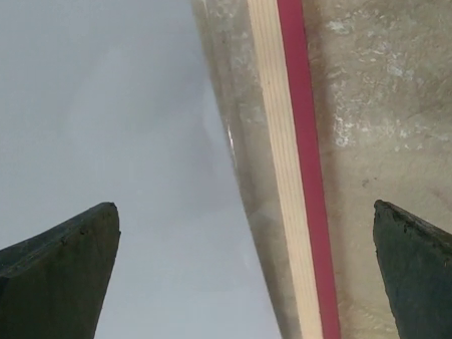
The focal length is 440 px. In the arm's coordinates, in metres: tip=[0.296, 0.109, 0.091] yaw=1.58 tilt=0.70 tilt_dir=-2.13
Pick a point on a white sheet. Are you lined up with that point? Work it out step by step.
White sheet: pixel (15, 102)
Spot straight below the gripper: (339, 132)
Offset right in the picture ≈ -0.196 m
Offset up in the picture ≈ -0.013 m, ignoring height (the point only appears above the landing spot because of the viewpoint)
Picture right, in the arm's axes = (cos(yaw), sin(yaw)) = (cos(1.58), sin(1.58)) = (-0.009, 1.000)
Picture up, in the arm's axes = (-sin(yaw), cos(yaw)) = (-1.000, -0.009)
Move = offset right * picture right + offset up * picture up = -0.196 * (-0.009, 1.000) + (-0.013) * (-1.000, -0.009) = (0.015, -0.196) m
New position = tip + move = (0.296, 0.109) + (0.015, -0.196) = (0.311, -0.087) m
Length of the move = sqrt(0.015^2 + (-0.196)^2) = 0.197 m
Lined up (within 0.02 m)? 0.197 >= 0.02, so no
